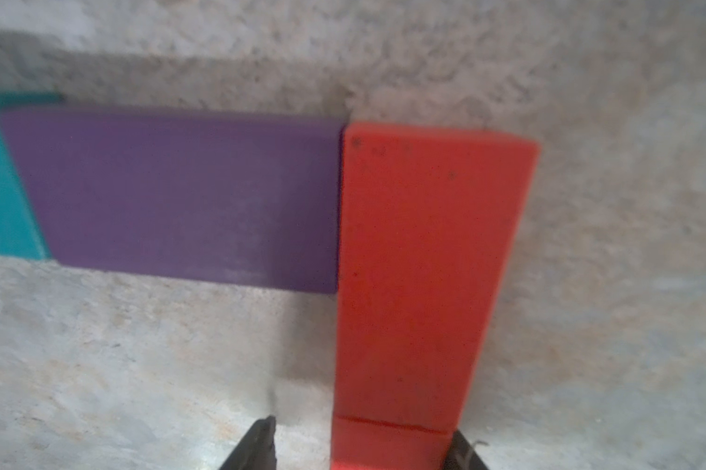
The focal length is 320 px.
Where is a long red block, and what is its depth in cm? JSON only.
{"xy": [385, 461], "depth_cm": 8.2}
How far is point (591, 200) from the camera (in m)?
0.065
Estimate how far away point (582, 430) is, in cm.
9.2
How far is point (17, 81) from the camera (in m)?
0.069
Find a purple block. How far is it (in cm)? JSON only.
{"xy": [204, 196], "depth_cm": 5.6}
